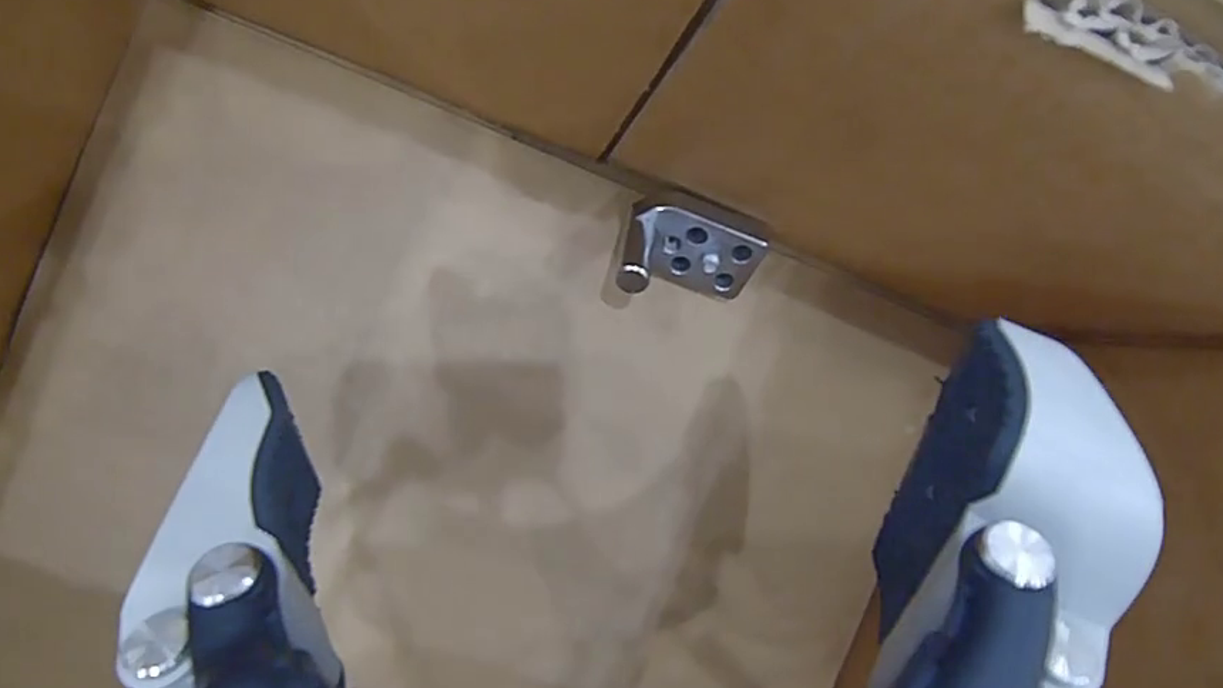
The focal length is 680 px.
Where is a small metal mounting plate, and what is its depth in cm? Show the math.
Location: (692, 258)
Endpoints: (621, 245), (766, 254)
Span in the image = √((766 - 621)² + (254 - 245)²) = 145 px
True span ≈ 4.5 cm
Depth = focal length · true span / span in the image = 680 · 4.5 / 145 = 21.1 cm
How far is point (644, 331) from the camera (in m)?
0.225
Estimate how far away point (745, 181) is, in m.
0.181
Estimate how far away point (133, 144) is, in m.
0.192
